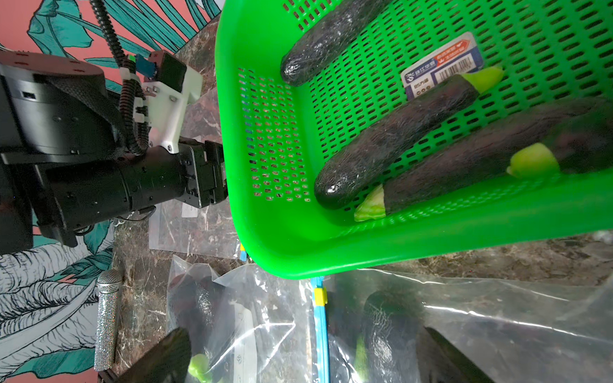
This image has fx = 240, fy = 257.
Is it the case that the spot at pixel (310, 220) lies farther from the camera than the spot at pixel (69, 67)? yes
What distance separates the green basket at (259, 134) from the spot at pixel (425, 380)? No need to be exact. Estimated: 21 centimetres.
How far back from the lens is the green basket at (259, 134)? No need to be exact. That's 23 centimetres.
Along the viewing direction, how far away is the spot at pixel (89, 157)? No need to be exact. The camera is 16 centimetres from the spot at pixel (89, 157).
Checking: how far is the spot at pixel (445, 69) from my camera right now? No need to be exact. Its depth is about 20 centimetres.
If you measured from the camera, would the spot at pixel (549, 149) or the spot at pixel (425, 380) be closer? The spot at pixel (425, 380), it seems.
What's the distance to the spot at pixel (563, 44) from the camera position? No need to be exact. About 16 centimetres.
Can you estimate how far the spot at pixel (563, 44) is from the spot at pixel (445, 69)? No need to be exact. I'd say 7 centimetres.
